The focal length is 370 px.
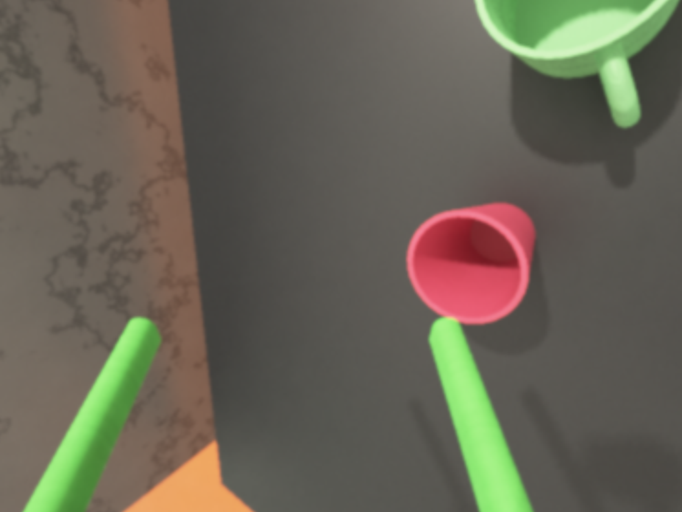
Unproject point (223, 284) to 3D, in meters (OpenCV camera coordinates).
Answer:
(-0.169, 0.039, 0.515)

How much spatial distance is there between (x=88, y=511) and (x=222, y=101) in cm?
67.3

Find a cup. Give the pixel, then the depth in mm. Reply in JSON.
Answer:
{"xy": [472, 262], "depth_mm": 282}

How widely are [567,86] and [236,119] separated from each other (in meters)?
0.323

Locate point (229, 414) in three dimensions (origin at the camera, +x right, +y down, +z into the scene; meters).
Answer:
(-0.186, 0.257, 0.602)

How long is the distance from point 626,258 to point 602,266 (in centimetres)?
1.3

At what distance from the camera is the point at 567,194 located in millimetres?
254

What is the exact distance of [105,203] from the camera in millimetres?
509

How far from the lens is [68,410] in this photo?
529mm

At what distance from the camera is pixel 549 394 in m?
0.299

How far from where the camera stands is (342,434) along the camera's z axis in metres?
0.453

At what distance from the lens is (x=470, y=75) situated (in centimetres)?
26.7

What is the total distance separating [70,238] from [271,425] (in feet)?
1.258

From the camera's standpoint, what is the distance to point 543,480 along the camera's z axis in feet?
1.054

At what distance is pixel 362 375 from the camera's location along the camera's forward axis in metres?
0.408
